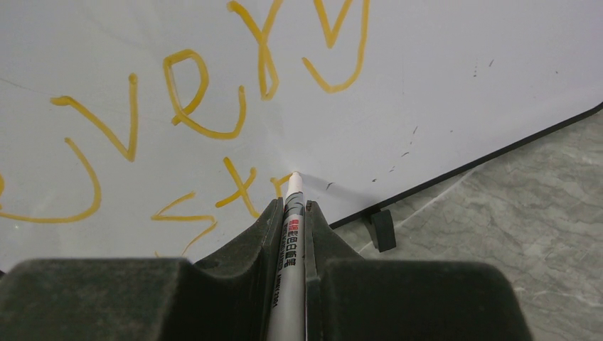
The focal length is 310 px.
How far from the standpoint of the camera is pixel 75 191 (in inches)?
6.39

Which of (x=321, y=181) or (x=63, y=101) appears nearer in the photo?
(x=63, y=101)

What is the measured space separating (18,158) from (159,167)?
0.204 ft

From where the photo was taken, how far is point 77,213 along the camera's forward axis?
0.17 metres

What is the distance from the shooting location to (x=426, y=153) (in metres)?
0.20

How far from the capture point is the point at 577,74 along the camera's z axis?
7.87 inches

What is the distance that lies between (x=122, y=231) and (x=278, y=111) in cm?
11.8

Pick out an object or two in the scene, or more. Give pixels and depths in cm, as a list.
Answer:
- marker (291, 263): 10.2 cm

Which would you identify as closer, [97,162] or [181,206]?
[97,162]

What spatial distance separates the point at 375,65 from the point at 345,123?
35 millimetres

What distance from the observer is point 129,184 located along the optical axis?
6.60 inches

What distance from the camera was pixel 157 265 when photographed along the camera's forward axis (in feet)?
0.11

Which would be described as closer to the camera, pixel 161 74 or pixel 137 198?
pixel 161 74

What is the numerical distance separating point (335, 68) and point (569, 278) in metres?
0.22

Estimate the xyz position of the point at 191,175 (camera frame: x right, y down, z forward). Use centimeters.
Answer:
(-6.5, 0.4, 17.4)

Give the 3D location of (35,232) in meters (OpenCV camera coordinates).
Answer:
(-0.151, 0.035, 0.170)

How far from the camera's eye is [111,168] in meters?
0.16

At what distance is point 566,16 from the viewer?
175mm
